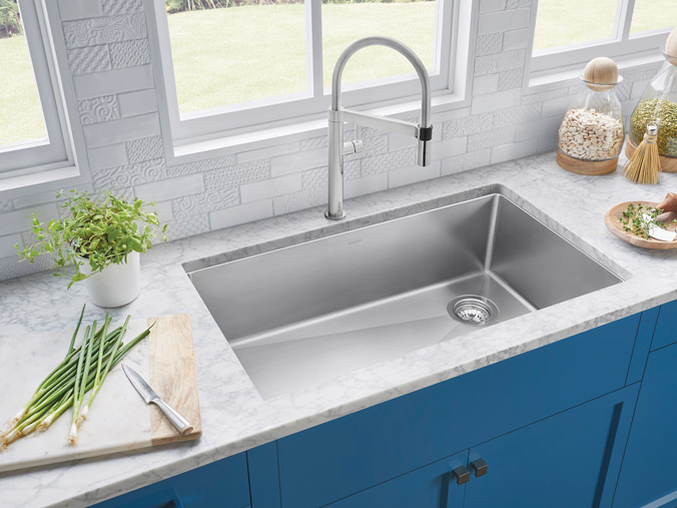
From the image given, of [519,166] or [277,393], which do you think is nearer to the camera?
[277,393]

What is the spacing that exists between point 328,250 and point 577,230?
26.5 inches

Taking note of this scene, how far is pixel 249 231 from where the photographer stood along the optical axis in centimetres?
202

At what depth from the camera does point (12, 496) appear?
124cm

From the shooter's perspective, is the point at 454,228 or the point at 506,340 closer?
the point at 506,340

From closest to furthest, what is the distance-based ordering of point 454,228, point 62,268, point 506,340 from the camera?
point 506,340 → point 62,268 → point 454,228

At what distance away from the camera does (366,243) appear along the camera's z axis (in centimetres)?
209

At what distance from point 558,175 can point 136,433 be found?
1.50 meters

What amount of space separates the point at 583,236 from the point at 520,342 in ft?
1.68

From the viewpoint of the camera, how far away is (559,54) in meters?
2.37

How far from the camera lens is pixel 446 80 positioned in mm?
2219

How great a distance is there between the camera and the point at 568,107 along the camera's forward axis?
2349 mm

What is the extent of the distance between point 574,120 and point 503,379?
973 mm

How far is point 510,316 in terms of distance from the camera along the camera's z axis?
6.97ft

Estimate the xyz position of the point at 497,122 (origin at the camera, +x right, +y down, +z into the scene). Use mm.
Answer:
(493, -407, 2285)

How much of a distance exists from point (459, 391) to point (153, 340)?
660 mm

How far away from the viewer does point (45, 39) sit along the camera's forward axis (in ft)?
5.53

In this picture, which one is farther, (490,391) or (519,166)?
(519,166)

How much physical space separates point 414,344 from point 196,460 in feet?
2.76

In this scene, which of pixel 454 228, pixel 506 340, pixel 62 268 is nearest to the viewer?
pixel 506 340

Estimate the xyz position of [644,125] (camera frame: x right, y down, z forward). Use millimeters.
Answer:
(944, -395, 2255)

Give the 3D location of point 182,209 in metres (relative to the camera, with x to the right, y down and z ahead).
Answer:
(-0.41, -0.12, 1.95)

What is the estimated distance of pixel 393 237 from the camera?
2.13m
